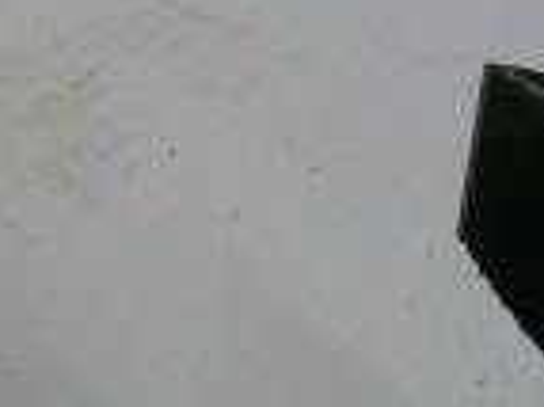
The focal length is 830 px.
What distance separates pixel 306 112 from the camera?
0.283 meters

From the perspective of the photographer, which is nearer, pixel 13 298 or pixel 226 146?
pixel 13 298

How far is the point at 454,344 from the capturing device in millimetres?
226

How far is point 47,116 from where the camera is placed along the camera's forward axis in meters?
0.266

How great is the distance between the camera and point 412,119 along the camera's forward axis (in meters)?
0.288

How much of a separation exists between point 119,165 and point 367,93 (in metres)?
0.093

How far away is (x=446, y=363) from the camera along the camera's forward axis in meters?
0.221

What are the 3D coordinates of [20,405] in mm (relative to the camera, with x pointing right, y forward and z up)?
(-60, 194, -49)

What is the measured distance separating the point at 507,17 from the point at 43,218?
204 millimetres

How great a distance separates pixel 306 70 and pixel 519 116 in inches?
7.95

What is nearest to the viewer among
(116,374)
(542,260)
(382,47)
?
(542,260)

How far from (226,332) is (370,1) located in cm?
17.2

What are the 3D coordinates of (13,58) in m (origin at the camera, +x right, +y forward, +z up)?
(-0.093, 0.285, 0.052)

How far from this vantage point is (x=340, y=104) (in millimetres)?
289

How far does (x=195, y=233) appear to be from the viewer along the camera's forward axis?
9.41 inches

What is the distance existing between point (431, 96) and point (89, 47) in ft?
0.400

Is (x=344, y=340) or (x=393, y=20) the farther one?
(x=393, y=20)

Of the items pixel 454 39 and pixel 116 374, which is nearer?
pixel 116 374

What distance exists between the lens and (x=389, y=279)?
23.8 centimetres

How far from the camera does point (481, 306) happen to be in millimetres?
236

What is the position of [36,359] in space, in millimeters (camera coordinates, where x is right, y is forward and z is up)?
(-59, 203, -39)

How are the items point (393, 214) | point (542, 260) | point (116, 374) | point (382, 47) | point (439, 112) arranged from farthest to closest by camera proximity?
point (382, 47) > point (439, 112) > point (393, 214) > point (116, 374) > point (542, 260)

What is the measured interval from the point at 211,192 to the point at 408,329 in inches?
2.73
